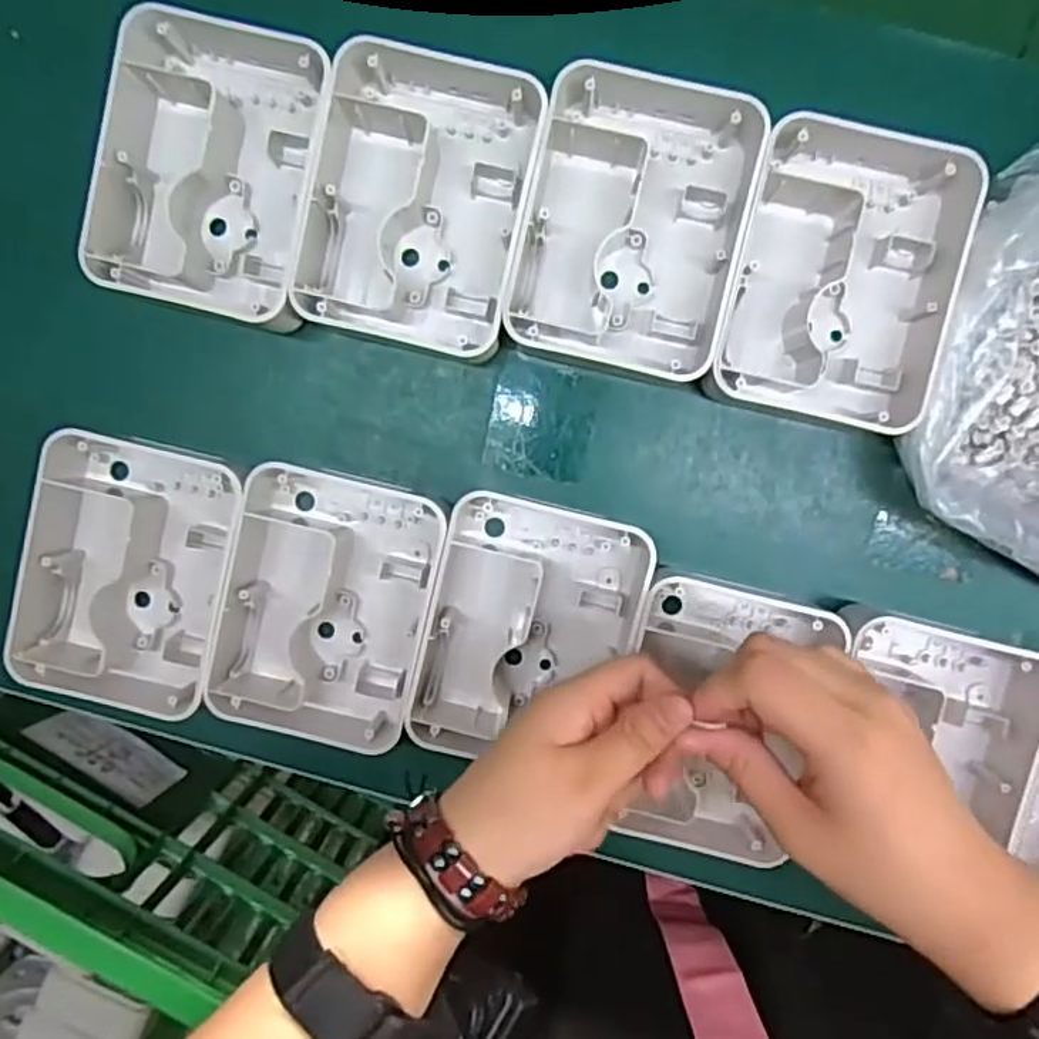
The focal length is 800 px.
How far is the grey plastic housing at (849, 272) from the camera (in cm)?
37.3
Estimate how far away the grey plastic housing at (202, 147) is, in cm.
38.4
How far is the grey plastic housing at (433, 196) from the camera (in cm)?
37.8
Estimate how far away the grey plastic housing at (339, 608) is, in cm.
40.6
